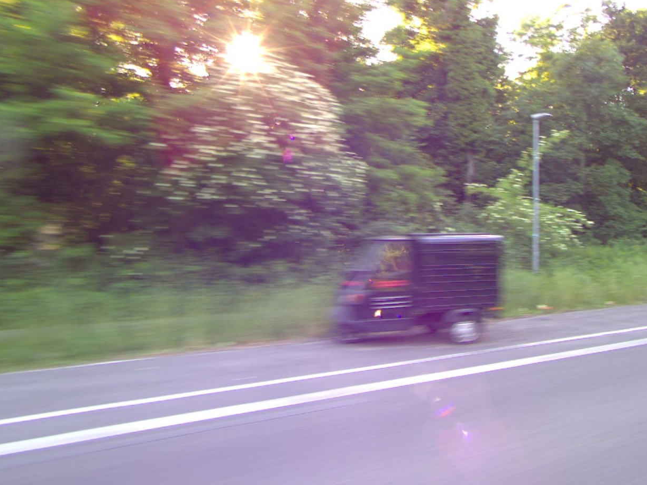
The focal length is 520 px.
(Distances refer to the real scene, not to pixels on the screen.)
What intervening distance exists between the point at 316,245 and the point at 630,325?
25.0 ft

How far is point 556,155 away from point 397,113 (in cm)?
1108

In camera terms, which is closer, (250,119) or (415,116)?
(250,119)

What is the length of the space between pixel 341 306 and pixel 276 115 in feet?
16.3

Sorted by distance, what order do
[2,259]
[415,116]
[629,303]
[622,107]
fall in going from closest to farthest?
[2,259] → [629,303] → [415,116] → [622,107]

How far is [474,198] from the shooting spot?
2444 centimetres

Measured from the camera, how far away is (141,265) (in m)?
11.6

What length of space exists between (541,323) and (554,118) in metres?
18.9

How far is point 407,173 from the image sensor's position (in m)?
17.6

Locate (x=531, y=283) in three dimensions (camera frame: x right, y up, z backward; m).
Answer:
(4.70, -0.89, -11.64)

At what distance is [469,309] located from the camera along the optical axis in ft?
25.2

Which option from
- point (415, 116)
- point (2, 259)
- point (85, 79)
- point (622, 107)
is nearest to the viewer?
point (85, 79)

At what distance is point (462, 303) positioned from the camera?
752 cm

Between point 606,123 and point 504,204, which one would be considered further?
point 606,123

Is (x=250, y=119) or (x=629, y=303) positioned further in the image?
(x=629, y=303)

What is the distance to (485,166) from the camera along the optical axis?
957 inches

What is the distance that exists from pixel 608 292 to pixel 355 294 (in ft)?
27.3

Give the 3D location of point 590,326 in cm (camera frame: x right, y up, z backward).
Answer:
(444, -134, -857)

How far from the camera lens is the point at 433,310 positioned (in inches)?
319

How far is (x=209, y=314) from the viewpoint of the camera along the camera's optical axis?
8.04m

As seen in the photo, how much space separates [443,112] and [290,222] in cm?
1892

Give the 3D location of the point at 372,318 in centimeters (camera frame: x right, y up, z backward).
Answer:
(69, -102, -733)

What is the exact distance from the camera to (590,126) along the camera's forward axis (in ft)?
84.8
